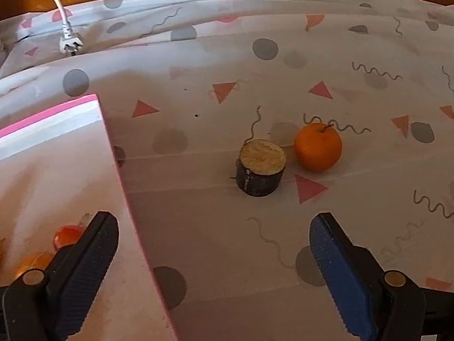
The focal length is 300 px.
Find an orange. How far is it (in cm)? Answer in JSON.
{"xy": [318, 146], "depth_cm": 22.1}
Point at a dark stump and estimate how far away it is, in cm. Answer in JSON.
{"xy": [261, 168], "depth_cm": 21.2}
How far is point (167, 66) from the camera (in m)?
0.33
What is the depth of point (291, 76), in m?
0.32
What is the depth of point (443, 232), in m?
0.19
